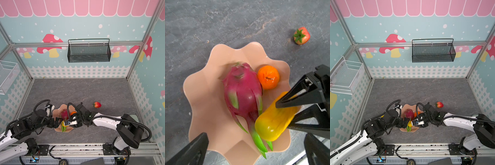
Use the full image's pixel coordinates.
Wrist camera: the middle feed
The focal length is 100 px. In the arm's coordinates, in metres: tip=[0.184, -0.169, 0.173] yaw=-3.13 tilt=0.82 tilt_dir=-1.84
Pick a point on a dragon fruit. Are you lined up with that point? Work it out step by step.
Dragon fruit: at (242, 90)
Where the gripper would land, going straight down: (236, 126)
Gap right in the picture ≈ 0.000 m
Gap up in the picture ≈ 0.065 m
Picture right, in the arm's axes = (cos(yaw), sin(yaw)) = (cos(-3.13), sin(-3.13)) = (-1.000, -0.012)
Picture up, in the arm's axes = (-sin(yaw), cos(yaw)) = (0.012, -1.000)
Move = gap right × picture right + gap up × picture up = 0.000 × (-1.000, -0.012) + 0.065 × (0.012, -1.000) = (0.001, -0.065) m
New position = tip + move = (0.184, -0.169) + (0.001, -0.065) = (0.185, -0.234) m
Distance to move = √(0.001² + (-0.065)²) = 0.065 m
Lined up (within 0.02 m)? 0.065 ≥ 0.02, so no
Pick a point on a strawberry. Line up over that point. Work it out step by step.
Strawberry: at (301, 35)
Where the gripper would land, going straight down: (236, 126)
Gap right in the picture ≈ 0.210 m
Gap up in the picture ≈ 0.274 m
Picture right, in the arm's axes = (cos(yaw), sin(yaw)) = (cos(-3.13), sin(-3.13)) = (-1.000, -0.012)
Picture up, in the arm's axes = (-sin(yaw), cos(yaw)) = (0.012, -1.000)
Move = gap right × picture right + gap up × picture up = 0.210 × (-1.000, -0.012) + 0.274 × (0.012, -1.000) = (-0.207, -0.277) m
New position = tip + move = (0.184, -0.169) + (-0.207, -0.277) = (-0.023, -0.446) m
Distance to move = √((-0.207)² + (-0.277)²) = 0.346 m
Already lined up (within 0.02 m)? 0.346 ≥ 0.02, so no
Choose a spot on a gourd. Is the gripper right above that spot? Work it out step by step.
Gourd: at (274, 121)
Where the gripper would land, going straight down: (236, 126)
Gap right in the picture ≈ 0.052 m
Gap up in the picture ≈ 0.012 m
Picture right, in the arm's axes = (cos(yaw), sin(yaw)) = (cos(-3.13), sin(-3.13)) = (-1.000, -0.012)
Picture up, in the arm's axes = (-sin(yaw), cos(yaw)) = (0.012, -1.000)
Move = gap right × picture right + gap up × picture up = 0.052 × (-1.000, -0.012) + 0.012 × (0.012, -1.000) = (-0.052, -0.013) m
New position = tip + move = (0.184, -0.169) + (-0.052, -0.013) = (0.132, -0.182) m
Distance to move = √((-0.052)² + (-0.013)²) = 0.054 m
Lined up (within 0.02 m)? 0.054 ≥ 0.02, so no
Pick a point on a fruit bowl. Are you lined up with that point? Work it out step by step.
Fruit bowl: at (205, 90)
Where the gripper would land, going straight down: (236, 126)
Gap right in the picture ≈ -0.074 m
Gap up in the picture ≈ 0.074 m
Picture right, in the arm's axes = (cos(yaw), sin(yaw)) = (cos(-3.13), sin(-3.13)) = (-1.000, -0.012)
Picture up, in the arm's axes = (-sin(yaw), cos(yaw)) = (0.012, -1.000)
Move = gap right × picture right + gap up × picture up = -0.074 × (-1.000, -0.012) + 0.074 × (0.012, -1.000) = (0.075, -0.073) m
New position = tip + move = (0.184, -0.169) + (0.075, -0.073) = (0.259, -0.242) m
Distance to move = √(0.075² + (-0.073)²) = 0.105 m
Lined up (within 0.02 m)? 0.105 ≥ 0.02, so no
